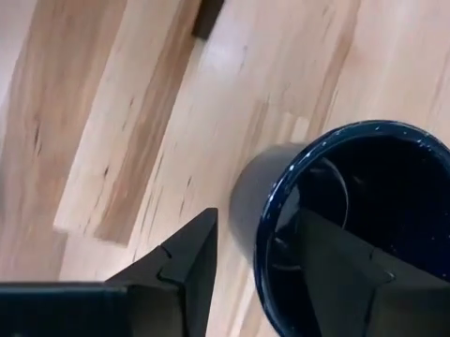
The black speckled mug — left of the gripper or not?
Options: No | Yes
No
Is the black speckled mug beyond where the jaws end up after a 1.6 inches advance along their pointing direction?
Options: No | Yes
Yes
